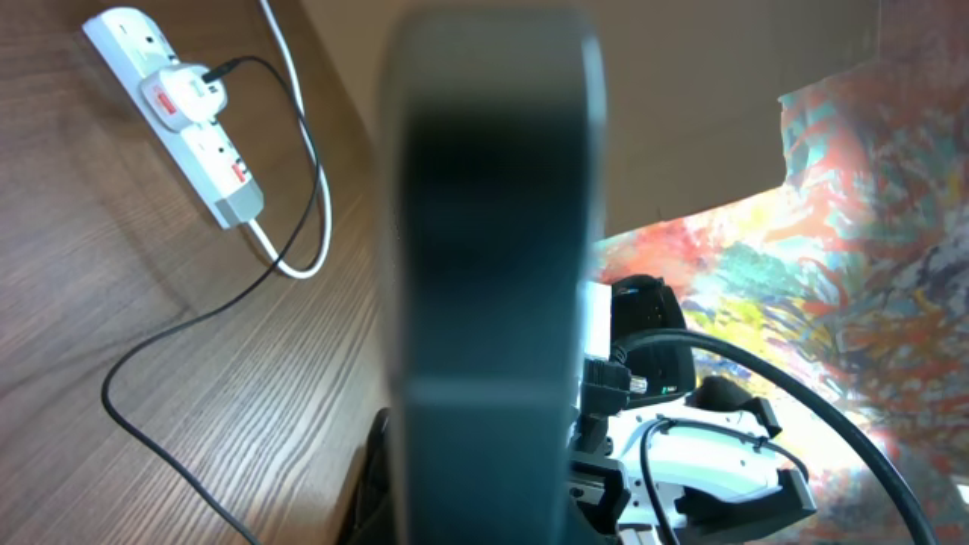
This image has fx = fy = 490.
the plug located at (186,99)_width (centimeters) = 4.9
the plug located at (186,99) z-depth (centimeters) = 41.5
